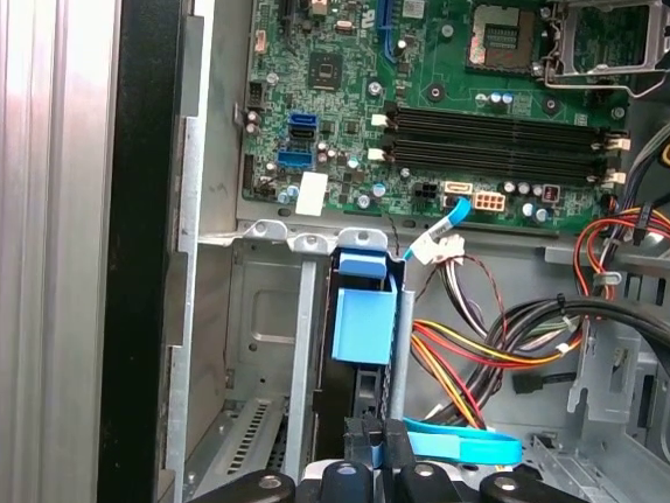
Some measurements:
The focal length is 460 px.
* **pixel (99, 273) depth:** 13 inches
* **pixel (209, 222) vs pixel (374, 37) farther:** pixel (374, 37)
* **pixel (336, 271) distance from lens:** 7 inches
